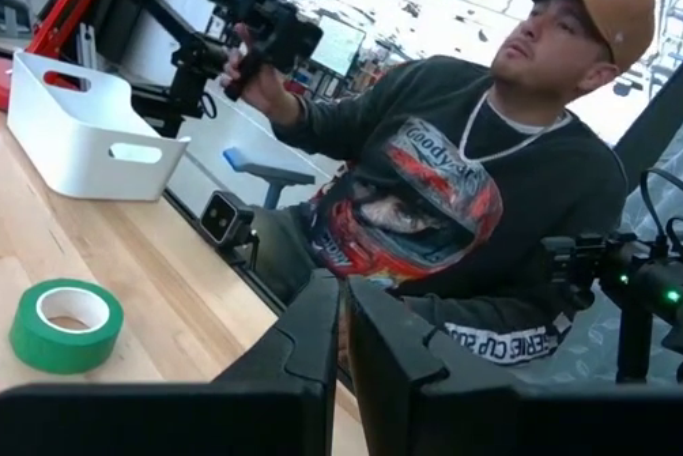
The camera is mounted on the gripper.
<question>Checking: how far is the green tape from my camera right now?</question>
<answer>25.3 cm.</answer>
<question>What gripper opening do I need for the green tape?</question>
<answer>5.8 cm.</answer>
